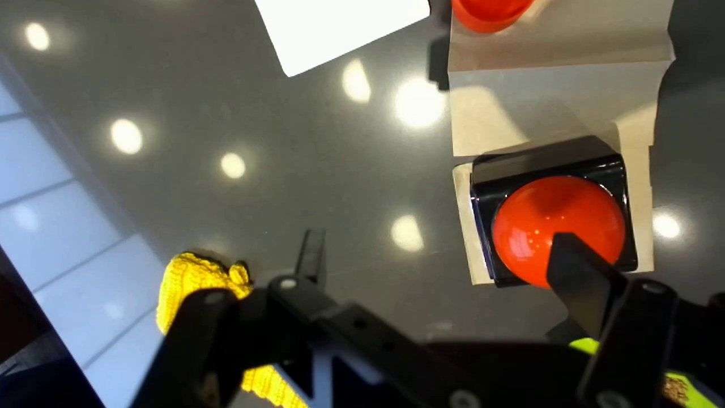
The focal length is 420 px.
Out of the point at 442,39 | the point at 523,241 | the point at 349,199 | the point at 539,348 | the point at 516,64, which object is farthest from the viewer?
the point at 349,199

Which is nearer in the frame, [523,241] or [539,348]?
[539,348]

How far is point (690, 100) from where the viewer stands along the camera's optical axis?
334 mm

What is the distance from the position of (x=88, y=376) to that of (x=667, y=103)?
85.8 centimetres

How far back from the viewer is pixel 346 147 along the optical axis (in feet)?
1.39

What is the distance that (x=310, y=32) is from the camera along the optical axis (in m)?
0.39

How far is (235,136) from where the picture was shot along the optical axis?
45.3 centimetres

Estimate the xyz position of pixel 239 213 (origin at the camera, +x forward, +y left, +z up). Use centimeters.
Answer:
(48.9, 14.6, -1.2)

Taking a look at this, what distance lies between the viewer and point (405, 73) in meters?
0.38

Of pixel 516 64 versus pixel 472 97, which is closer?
pixel 516 64

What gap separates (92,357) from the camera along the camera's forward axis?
0.66 meters

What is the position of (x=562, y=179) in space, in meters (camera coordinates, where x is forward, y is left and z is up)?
(0.289, -0.139, 0.017)

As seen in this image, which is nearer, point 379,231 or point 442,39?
point 442,39

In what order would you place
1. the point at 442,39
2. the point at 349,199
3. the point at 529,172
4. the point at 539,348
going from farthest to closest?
1. the point at 349,199
2. the point at 442,39
3. the point at 529,172
4. the point at 539,348

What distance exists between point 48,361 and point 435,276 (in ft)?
7.80

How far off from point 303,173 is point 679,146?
0.34 m

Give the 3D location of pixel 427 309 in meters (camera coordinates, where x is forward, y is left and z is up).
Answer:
(0.469, -0.073, -0.119)

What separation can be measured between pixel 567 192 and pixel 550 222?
23 mm

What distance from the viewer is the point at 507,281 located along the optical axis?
0.35 metres

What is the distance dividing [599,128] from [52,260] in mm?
710

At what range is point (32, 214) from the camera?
1.896 feet

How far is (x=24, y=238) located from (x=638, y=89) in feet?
2.53

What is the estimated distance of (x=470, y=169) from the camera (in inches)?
15.62
